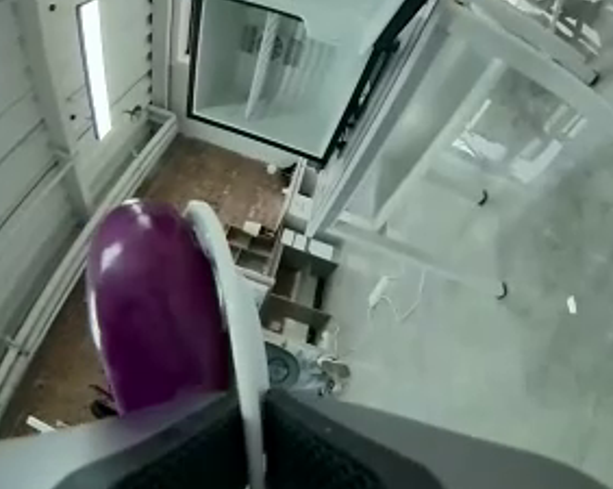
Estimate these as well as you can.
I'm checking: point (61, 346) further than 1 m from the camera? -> Yes
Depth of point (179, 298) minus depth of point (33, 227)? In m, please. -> -2.29 m
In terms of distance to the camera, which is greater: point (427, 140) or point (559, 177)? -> Point (559, 177)
